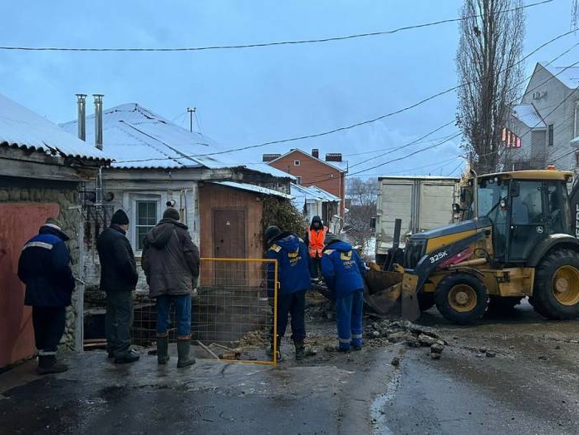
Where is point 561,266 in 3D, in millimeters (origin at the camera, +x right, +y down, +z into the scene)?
(4824, 869, 10405)

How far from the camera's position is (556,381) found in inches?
253

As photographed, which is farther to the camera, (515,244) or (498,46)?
(498,46)

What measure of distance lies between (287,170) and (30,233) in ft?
172

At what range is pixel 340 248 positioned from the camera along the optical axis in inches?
314

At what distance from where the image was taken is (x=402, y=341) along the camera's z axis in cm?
839

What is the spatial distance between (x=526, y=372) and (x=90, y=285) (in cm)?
1153

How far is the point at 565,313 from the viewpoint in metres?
10.4

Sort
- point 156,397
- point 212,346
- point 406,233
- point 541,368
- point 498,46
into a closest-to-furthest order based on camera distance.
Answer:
1. point 156,397
2. point 541,368
3. point 212,346
4. point 406,233
5. point 498,46

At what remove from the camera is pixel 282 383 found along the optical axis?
583cm

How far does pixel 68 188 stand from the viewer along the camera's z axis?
7.55 m

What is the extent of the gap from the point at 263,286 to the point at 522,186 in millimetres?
5035

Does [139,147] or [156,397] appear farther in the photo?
[139,147]

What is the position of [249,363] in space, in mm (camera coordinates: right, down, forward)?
(-473, 1731, 6828)

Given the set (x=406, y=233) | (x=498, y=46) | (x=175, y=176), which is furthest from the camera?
(x=498, y=46)

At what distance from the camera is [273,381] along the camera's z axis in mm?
5892

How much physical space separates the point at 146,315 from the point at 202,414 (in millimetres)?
6256

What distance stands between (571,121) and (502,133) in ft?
40.0

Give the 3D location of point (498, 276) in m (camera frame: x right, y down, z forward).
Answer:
(3.72, 1.05, 10.41)

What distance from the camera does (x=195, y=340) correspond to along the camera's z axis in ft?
29.8

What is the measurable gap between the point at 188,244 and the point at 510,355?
4.53m

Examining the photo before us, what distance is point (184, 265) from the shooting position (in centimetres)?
632
